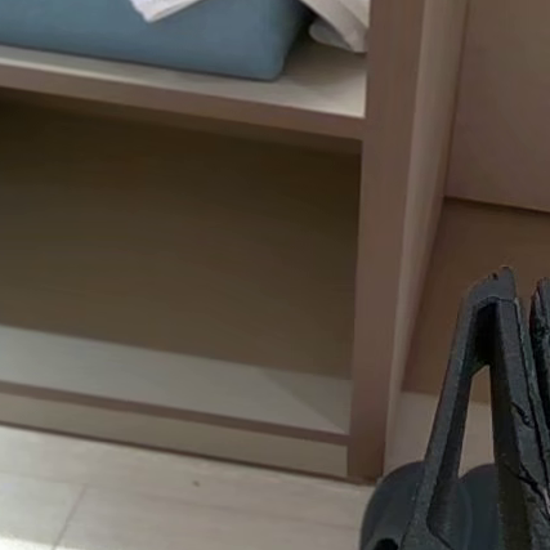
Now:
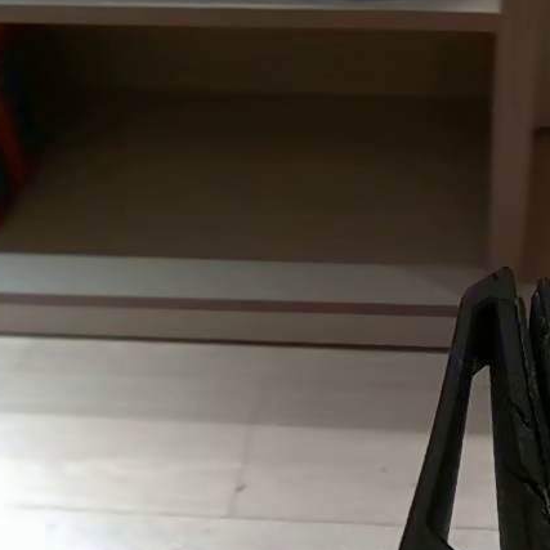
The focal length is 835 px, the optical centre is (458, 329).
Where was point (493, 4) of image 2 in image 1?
[357, 104]
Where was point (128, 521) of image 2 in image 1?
out of view
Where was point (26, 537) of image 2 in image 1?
out of view
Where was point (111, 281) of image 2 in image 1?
out of view
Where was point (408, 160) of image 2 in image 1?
[306, 229]
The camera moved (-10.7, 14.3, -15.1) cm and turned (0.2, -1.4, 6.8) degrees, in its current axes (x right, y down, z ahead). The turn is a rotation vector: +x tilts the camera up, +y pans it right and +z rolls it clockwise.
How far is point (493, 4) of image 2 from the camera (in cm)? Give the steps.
In image 1: (357, 104)
Lens distortion: small
Without the rotation = (357, 104) rotated by (-0.2, 1.4, -6.8) degrees = (352, 120)
Shift in x = 352 - 493 = -141 px
Pixels from centre = 352 - 458 = -106 px
Depth = (focal length * move right - pixels from centre * move ahead) / shift = (835 * (-10.7) - (-106) * (-15.1)) / (-141) = (-8934.5 - 1600.6) / (-141) = -10535.1 / (-141) = 74.7 cm
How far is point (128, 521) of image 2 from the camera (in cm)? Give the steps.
In image 1: out of view, so can't triangulate
Depth by eye ≈ 86.1 cm
